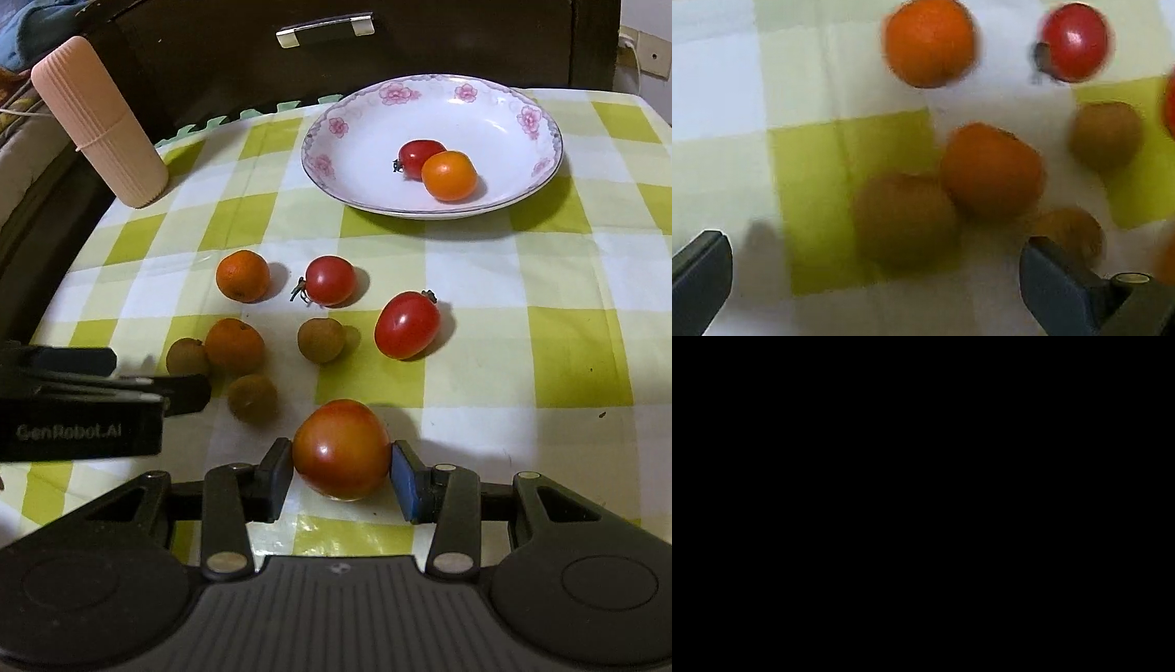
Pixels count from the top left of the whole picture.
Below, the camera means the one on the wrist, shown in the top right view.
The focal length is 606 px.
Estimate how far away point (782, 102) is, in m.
0.20
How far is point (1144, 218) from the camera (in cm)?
20.0
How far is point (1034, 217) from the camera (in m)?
0.20
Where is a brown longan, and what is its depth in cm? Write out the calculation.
Location: (905, 228)
Endpoints: (855, 228), (958, 215)
Apparent size = √((958 − 855)² + (228 − 215)²) = 104 px
Physical size ≈ 3.1 cm
Depth = focal length × physical size ÷ apparent size = 606 × 3.1 ÷ 104 = 18.1 cm
